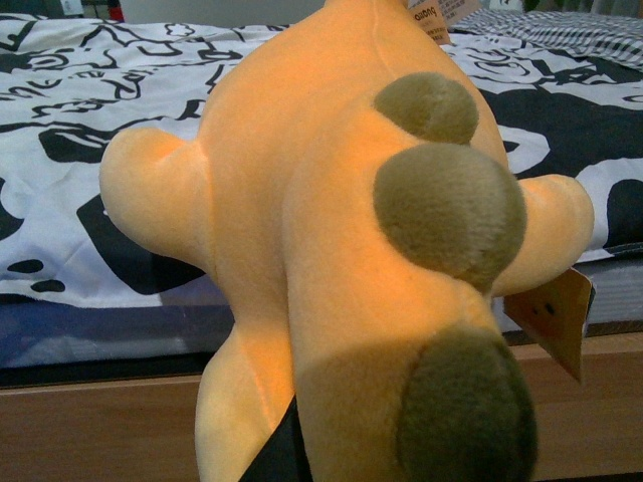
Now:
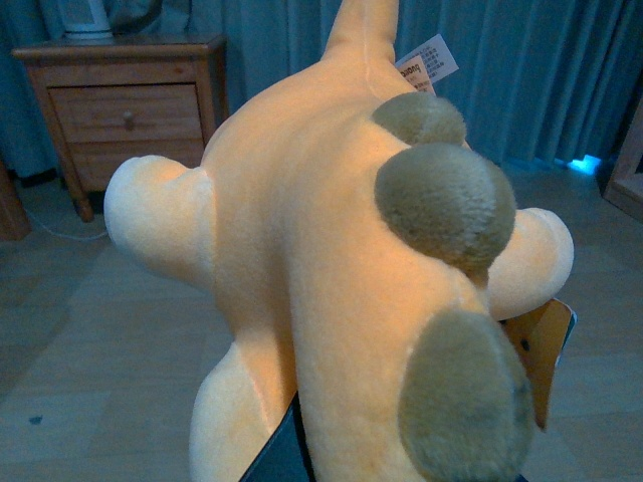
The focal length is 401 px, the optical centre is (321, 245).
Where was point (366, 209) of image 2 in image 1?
moved
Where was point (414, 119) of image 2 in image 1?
moved
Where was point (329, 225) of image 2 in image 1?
moved
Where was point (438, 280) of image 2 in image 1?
moved
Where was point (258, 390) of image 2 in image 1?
moved
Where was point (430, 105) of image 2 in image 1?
moved
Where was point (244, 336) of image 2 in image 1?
moved
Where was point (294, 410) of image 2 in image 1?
on the gripper
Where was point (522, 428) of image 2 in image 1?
on the gripper
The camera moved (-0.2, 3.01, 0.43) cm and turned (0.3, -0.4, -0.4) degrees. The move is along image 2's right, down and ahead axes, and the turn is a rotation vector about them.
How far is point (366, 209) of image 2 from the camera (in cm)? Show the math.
In image 1: it moved, so can't triangulate
Depth by eye: about 6.4 cm
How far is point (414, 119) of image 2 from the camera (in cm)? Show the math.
In image 1: it moved, so can't triangulate
Depth by eye: about 7.1 cm
